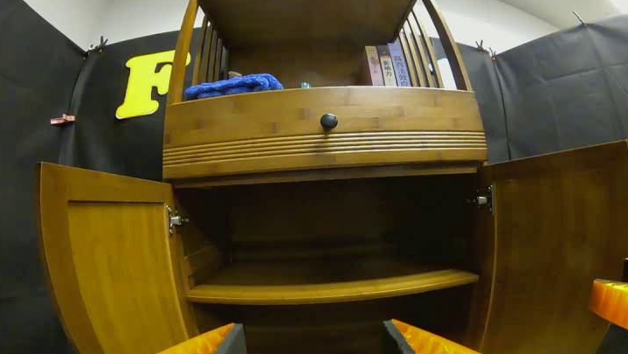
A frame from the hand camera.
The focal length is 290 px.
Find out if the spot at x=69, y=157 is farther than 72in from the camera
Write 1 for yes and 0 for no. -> 0
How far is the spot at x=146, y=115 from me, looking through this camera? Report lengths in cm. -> 86.3cm
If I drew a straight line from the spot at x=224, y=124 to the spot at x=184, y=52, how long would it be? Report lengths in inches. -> 10.2in
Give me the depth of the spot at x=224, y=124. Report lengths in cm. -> 44.9cm
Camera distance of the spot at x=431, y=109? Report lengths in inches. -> 17.8in
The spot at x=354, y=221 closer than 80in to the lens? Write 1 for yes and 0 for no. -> 1
